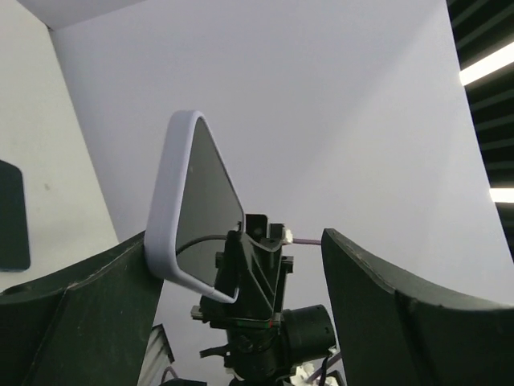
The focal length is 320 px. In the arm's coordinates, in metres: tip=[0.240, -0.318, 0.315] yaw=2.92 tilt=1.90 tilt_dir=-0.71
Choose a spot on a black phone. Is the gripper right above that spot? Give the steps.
Black phone: pixel (14, 251)
Where the gripper would land: left of the picture
Error right in the picture ≈ -0.105 m, ignoring height (the point only appears right of the landing spot because of the viewpoint)
Error up in the picture ≈ 0.236 m
Picture right, in the arm's axes = (cos(yaw), sin(yaw)) = (cos(2.92), sin(2.92)) = (-0.976, 0.220)
Picture up, in the arm's axes = (-sin(yaw), cos(yaw)) = (-0.220, -0.976)
Move = error right * picture right + error up * picture up = -0.105 * (-0.976, 0.220) + 0.236 * (-0.220, -0.976) = (0.051, -0.253) m
Goal = tip + move = (0.240, -0.318) + (0.051, -0.253) = (0.291, -0.571) m
Distance to move = sqrt(0.051^2 + (-0.253)^2) = 0.258 m
Lined up (within 0.02 m)? 0.258 >= 0.02, so no
